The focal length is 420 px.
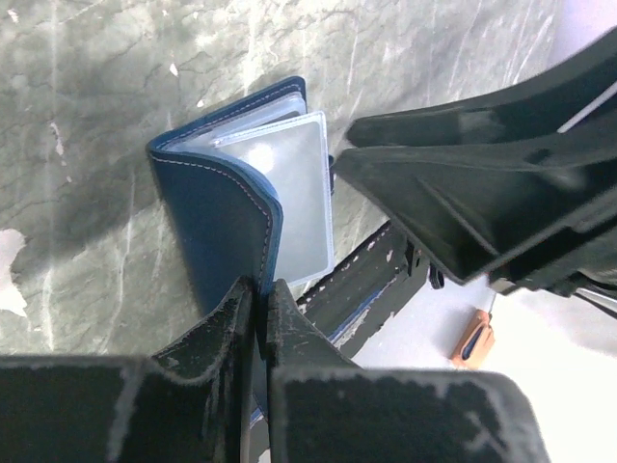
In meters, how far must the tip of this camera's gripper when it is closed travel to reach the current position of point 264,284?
0.021

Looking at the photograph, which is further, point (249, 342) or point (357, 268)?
point (357, 268)

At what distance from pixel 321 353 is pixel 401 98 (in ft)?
0.795

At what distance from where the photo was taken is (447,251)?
0.637ft

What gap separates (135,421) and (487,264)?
176 millimetres

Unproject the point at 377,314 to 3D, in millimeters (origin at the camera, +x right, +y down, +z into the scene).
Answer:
(63, 77, 390)

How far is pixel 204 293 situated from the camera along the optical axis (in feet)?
0.625

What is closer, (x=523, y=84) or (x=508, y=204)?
(x=508, y=204)

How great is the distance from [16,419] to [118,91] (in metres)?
0.132

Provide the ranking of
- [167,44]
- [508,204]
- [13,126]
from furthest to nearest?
[508,204]
[167,44]
[13,126]

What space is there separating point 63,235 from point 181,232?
0.047 meters

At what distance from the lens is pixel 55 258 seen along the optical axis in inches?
5.58

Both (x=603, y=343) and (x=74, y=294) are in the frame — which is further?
(x=603, y=343)

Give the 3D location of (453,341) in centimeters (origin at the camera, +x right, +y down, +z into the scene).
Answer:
(24.8, 19.0, 73.0)

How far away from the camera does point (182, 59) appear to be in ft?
0.499

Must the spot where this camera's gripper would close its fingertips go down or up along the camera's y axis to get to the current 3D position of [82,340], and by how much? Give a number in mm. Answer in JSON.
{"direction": "down", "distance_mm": 26}

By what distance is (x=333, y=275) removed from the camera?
11.96 inches

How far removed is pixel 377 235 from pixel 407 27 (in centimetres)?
15.1

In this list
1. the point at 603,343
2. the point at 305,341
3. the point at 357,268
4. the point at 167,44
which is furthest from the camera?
the point at 603,343

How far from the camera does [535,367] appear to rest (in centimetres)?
88.8

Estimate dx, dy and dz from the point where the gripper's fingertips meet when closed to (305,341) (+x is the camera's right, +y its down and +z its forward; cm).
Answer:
(1.5, 0.5, -6.1)

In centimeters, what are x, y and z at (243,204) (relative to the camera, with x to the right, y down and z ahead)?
(-2.1, -0.9, 13.5)

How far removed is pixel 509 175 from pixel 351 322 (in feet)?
0.704

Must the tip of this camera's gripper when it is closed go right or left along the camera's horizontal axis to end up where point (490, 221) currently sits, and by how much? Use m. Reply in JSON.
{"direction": "right", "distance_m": 0.092}

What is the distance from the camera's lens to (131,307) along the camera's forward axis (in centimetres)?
17.5

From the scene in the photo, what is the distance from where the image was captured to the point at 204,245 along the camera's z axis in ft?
0.548

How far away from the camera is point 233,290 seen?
12.4 centimetres
